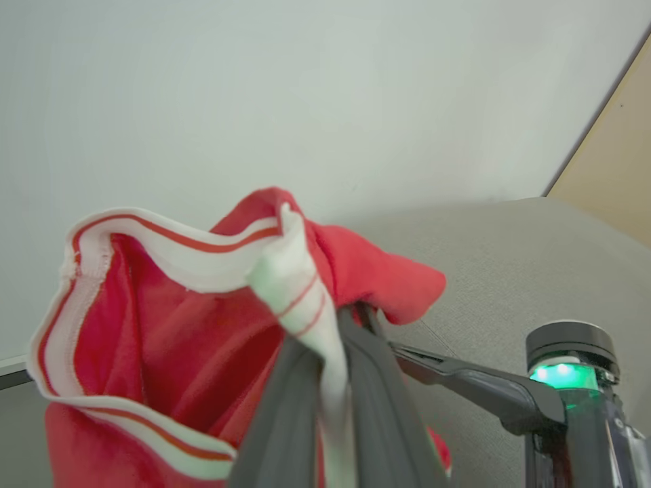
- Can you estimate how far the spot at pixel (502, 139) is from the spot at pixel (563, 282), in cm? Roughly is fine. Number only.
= 56
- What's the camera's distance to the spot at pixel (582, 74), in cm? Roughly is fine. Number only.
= 110
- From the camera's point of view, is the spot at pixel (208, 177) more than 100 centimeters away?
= no
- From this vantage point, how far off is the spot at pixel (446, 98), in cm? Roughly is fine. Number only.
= 80
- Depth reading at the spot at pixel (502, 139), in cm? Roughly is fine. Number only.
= 104
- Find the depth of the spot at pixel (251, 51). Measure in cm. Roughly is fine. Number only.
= 50
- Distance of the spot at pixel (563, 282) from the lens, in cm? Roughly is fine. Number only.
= 67
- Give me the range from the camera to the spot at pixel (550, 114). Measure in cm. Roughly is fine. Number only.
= 113
